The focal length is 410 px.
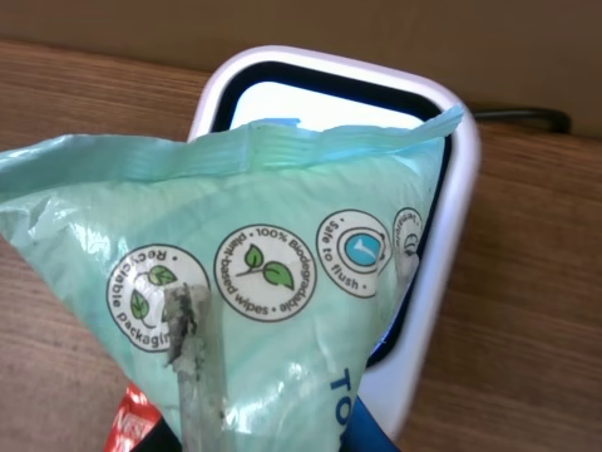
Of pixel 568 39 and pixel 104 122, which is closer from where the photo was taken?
pixel 568 39

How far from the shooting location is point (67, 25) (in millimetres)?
227

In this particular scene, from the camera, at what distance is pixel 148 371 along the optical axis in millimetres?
65

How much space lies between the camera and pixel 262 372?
63mm

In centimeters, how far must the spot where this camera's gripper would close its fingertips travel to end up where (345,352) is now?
3.4

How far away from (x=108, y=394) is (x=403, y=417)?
130mm

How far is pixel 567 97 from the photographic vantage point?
0.208 meters

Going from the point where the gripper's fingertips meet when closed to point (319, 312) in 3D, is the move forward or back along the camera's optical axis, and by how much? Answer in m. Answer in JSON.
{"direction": "back", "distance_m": 0.026}

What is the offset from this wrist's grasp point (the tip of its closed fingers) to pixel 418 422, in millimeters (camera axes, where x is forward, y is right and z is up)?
(84, 57, -50)

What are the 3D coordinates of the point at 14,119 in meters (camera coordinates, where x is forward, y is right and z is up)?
(0.231, -0.173, 0.064)

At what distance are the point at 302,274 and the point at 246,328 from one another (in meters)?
0.013

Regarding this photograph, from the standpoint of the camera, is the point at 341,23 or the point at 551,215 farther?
the point at 551,215

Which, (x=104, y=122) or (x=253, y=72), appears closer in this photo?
(x=253, y=72)

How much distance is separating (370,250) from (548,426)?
16.0 centimetres

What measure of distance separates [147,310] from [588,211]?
9.08 inches

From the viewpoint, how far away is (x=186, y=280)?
68 millimetres

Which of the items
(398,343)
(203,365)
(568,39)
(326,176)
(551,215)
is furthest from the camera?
(551,215)

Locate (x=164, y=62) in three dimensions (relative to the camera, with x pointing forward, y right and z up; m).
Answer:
(0.242, -0.083, 0.100)

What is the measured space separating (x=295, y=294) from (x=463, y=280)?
0.156m

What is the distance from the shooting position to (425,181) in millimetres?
92

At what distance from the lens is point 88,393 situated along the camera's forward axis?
0.582 feet

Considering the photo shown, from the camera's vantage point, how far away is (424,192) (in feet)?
0.297

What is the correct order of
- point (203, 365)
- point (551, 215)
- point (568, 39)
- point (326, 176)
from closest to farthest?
point (203, 365)
point (326, 176)
point (568, 39)
point (551, 215)

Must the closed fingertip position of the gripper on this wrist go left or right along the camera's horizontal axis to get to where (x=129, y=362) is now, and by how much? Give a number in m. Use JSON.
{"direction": "left", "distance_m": 0.022}

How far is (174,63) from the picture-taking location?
242 mm

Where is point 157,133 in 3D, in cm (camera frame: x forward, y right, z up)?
(22.9, -8.3, 5.3)

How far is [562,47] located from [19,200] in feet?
0.689
